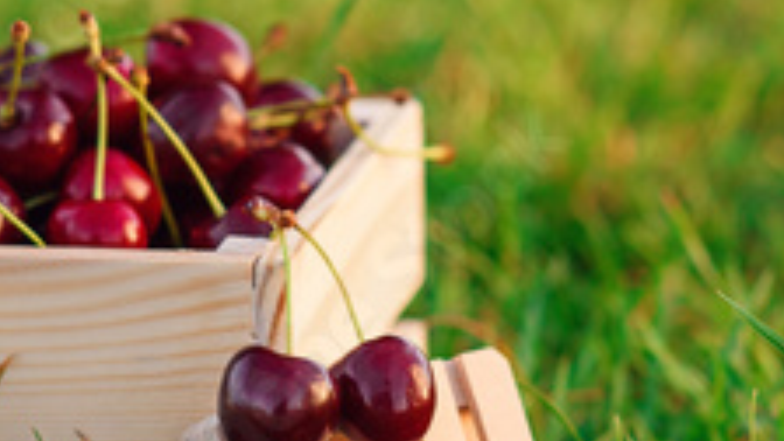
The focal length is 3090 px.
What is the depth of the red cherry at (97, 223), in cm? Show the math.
Endpoints: (46, 225), (147, 226)
Real span ≈ 2.3 cm
Span in pixels = √((147 − 46)² + (226 − 225)²) = 101 px
Distance from the camera = focal length × real span / span in pixels = 3090 × 2.3 / 101 = 70.4 cm
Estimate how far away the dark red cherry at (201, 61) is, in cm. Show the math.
Endpoints: (145, 57), (254, 57)
Real span ≈ 2.7 cm
Span in pixels = 254 − 145 = 109 px
Distance from the camera = focal length × real span / span in pixels = 3090 × 2.7 / 109 = 76.5 cm
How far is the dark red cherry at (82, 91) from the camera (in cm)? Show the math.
Endpoints: (38, 74), (143, 74)
Real span ≈ 2.5 cm
Span in pixels = 143 − 38 = 105 px
Distance from the camera = focal length × real span / span in pixels = 3090 × 2.5 / 105 = 73.6 cm
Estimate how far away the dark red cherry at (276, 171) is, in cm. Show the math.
Endpoints: (230, 177), (323, 177)
Real span ≈ 2.2 cm
Span in pixels = 323 − 230 = 93 px
Distance from the camera = focal length × real span / span in pixels = 3090 × 2.2 / 93 = 73.1 cm
